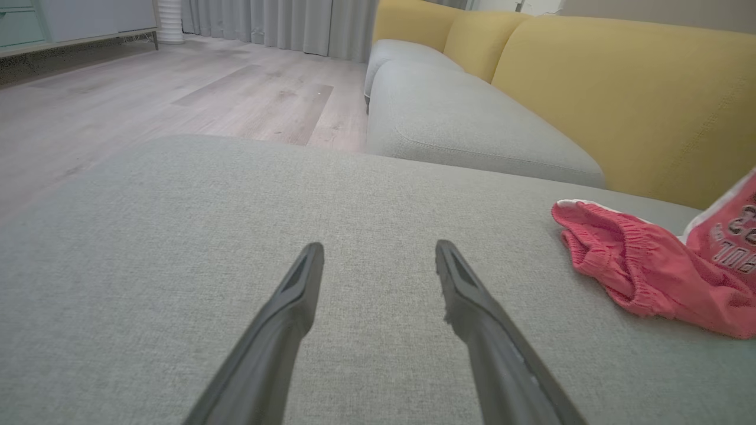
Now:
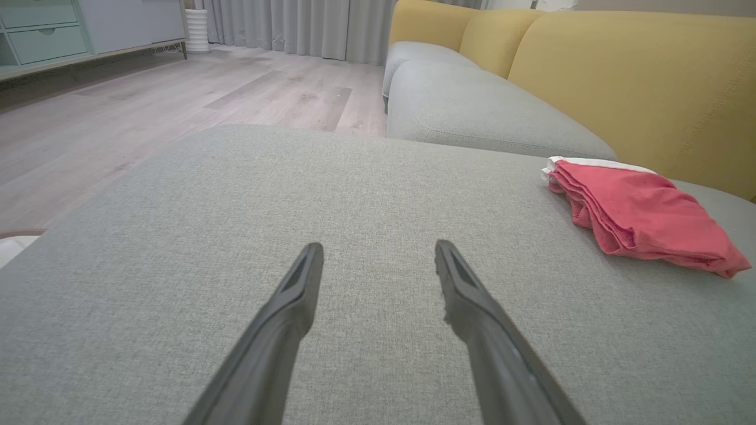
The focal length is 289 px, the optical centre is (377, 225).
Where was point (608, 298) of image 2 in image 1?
[612, 384]
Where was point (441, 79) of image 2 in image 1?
[424, 83]
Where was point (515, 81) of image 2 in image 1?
[500, 86]
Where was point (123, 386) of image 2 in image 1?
out of view
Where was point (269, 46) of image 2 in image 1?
[248, 38]
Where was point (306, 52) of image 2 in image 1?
[286, 46]
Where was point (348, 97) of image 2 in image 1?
[328, 95]
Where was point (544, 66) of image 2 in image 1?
[529, 73]
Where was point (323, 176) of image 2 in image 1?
[274, 212]
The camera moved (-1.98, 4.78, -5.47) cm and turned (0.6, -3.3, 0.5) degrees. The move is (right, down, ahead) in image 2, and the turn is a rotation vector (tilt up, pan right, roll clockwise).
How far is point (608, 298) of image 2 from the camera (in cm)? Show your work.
In image 1: (612, 384)
Lens distortion: too large to triangulate
Depth by eye: about 23.1 cm
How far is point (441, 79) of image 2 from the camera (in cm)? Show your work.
In image 1: (424, 83)
Lens distortion: small
With the camera's turn undone = (424, 83) rotated by (-0.6, 3.3, -0.5) degrees = (440, 85)
Disparity in y = 85 - 79 = 6 px, too small to triangulate
Depth by eye: about 103.8 cm
